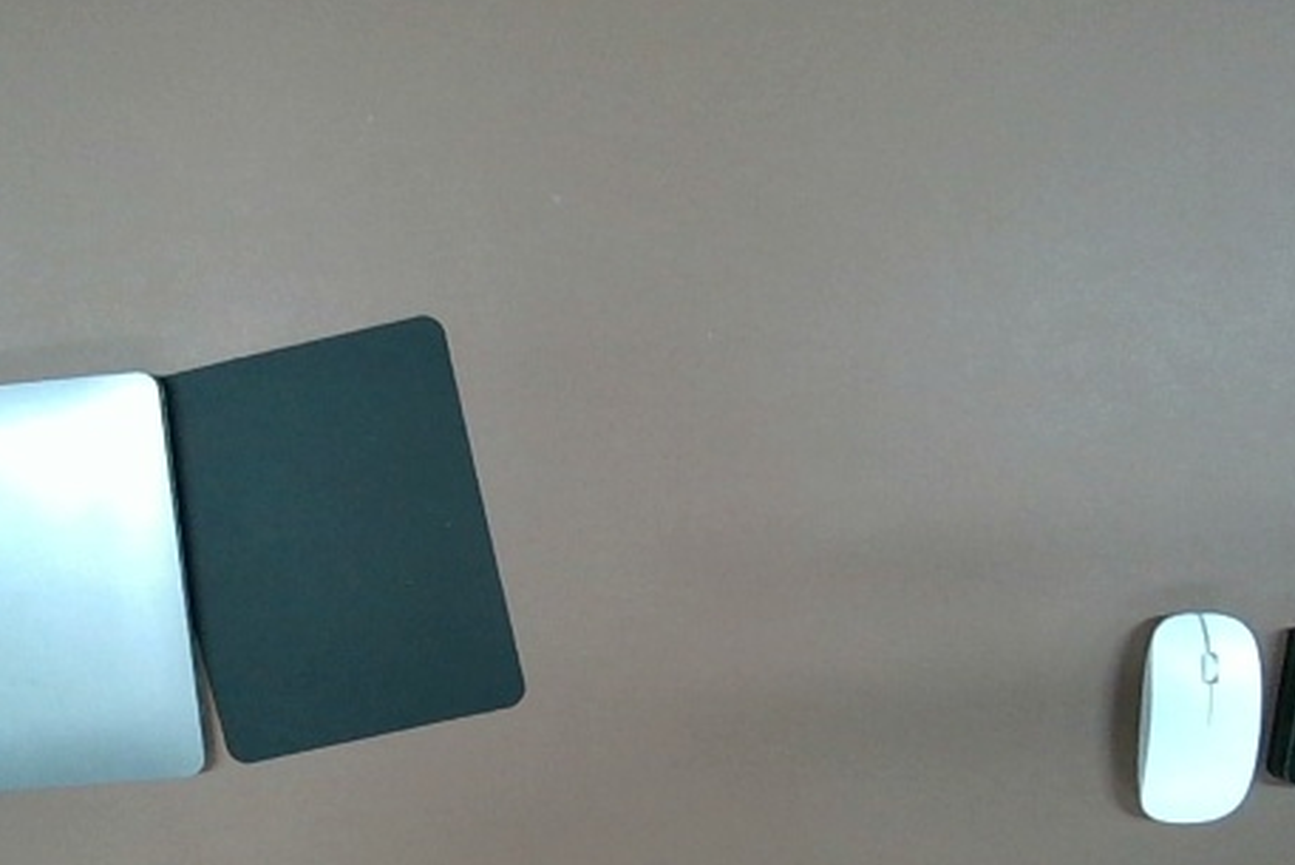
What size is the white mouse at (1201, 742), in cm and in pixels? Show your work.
True size: about 11.0 cm
Edges: (1201, 614), (1201, 821)
Size in the image = 821 - 614 = 207 px
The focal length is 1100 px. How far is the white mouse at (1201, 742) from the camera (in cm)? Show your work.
Distance = focal length * true size / size in the image = 1100 * 11.0 / 207 = 58.5 cm
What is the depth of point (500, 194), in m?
0.556
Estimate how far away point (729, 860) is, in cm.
59.4
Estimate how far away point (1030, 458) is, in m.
0.570
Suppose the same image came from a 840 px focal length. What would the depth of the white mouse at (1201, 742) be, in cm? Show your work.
Distance = focal length * true size / size in the image = 840 * 11.0 / 207 = 44.6 cm
